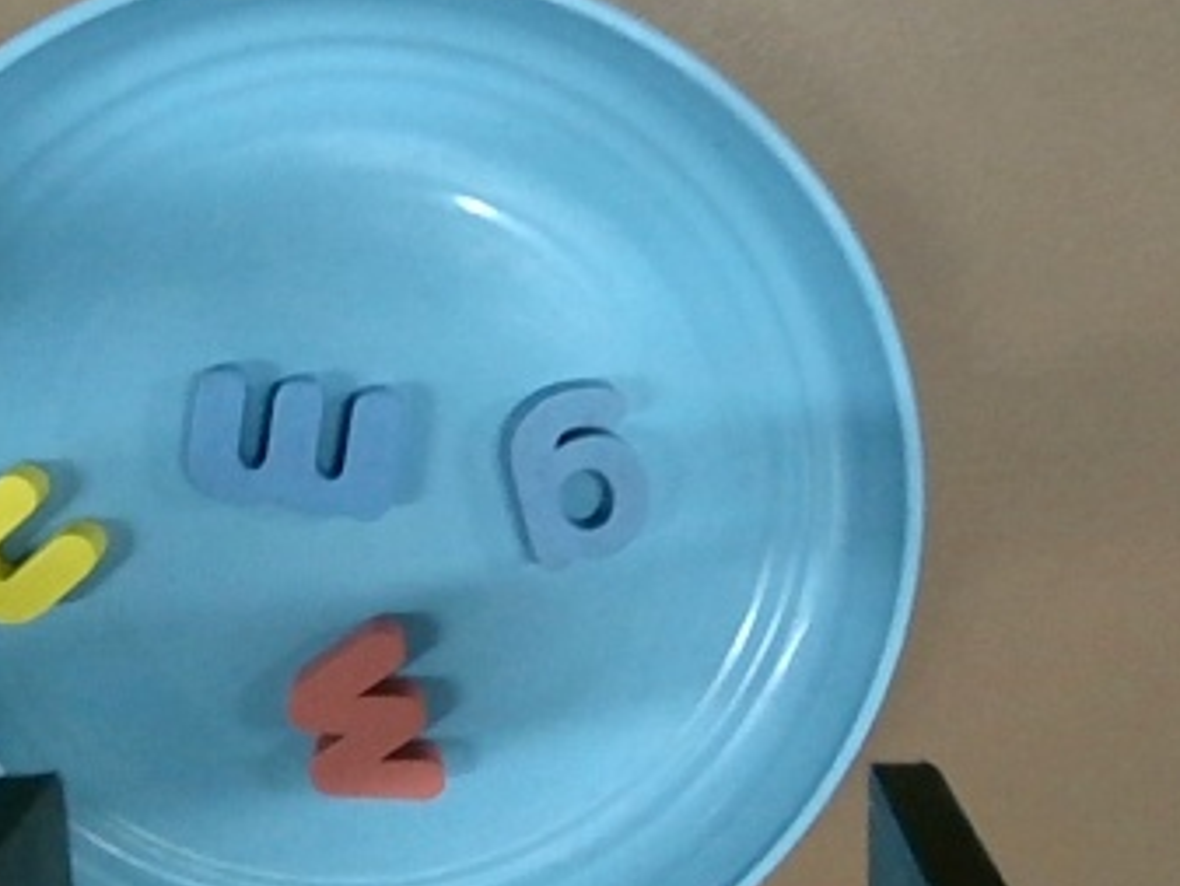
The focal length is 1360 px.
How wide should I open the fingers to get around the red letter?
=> 23 mm
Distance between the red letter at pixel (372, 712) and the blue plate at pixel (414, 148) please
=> 103 mm
